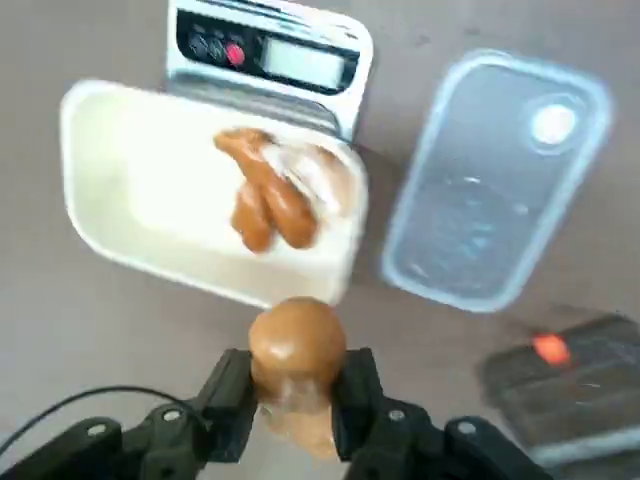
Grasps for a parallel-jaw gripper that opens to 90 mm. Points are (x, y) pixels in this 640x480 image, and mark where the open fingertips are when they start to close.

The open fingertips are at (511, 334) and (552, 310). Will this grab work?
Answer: No

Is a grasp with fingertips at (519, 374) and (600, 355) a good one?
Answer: No

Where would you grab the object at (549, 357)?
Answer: [[528, 358], [575, 338]]

